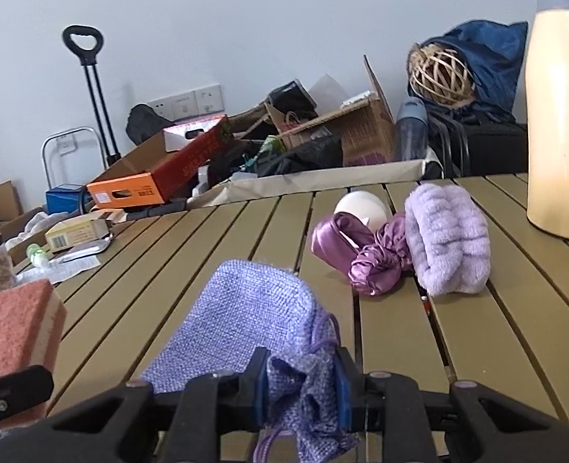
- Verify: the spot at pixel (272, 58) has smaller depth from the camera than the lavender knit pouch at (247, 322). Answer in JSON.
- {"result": false}
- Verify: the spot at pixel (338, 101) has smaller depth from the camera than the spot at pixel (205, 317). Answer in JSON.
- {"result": false}
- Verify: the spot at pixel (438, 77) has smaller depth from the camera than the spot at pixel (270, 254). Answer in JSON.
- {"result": false}
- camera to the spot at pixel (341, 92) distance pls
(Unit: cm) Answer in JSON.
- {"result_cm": 104.7}
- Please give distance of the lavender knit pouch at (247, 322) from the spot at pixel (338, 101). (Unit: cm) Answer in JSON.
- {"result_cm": 98.2}
